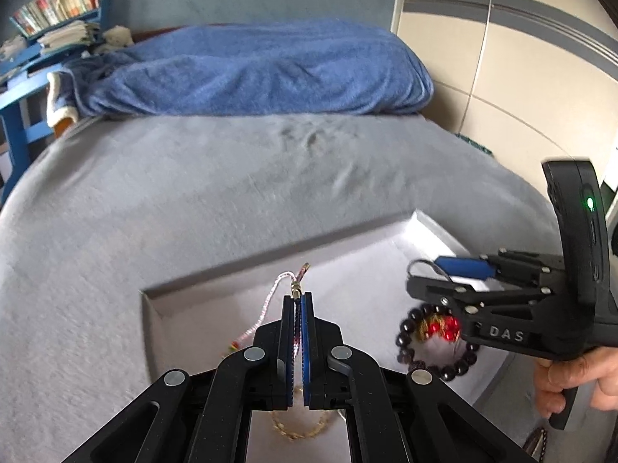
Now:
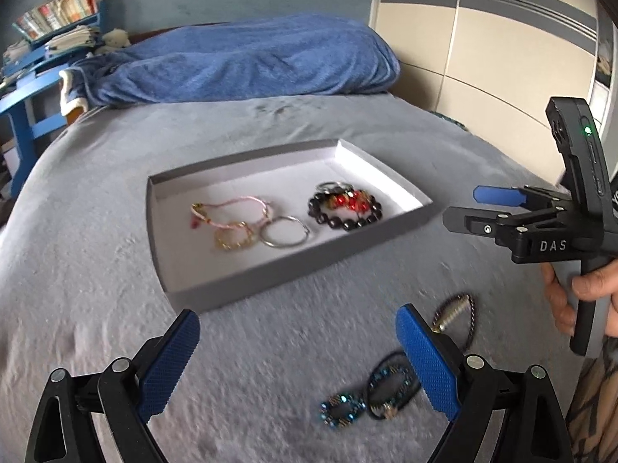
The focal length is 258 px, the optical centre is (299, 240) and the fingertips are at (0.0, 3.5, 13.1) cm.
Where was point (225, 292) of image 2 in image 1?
out of view
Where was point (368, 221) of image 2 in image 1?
[468, 362]
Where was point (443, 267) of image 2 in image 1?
[528, 400]
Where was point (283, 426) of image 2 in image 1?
out of view
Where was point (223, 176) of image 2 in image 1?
[261, 278]
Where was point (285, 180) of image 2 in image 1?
[351, 283]
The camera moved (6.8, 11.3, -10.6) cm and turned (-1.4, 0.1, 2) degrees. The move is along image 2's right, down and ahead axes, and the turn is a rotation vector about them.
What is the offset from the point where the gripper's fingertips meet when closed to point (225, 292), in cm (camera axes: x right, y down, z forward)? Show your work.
In image 1: out of view, so can't triangulate
Estimated depth: about 18.2 cm
Right of the camera: about -5.4 cm
Down from the camera: about 3.8 cm
Offset = (right, down, depth) - fingertips = (-5.4, 3.8, 18.2) - (0.0, 3.5, 13.1) = (-5.4, 0.3, 5.1) cm
Between the fingers? no
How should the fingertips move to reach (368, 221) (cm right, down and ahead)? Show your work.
In image 1: (468, 362)
Lens distortion: too large to triangulate
Estimated depth: about 27.4 cm
Right of the camera: about 7.6 cm
Down from the camera: about -2.1 cm
Offset = (right, down, depth) - fingertips = (7.6, -2.1, 27.4) - (0.0, 3.5, 13.1) = (7.6, -5.6, 14.3) cm
Between the fingers? no
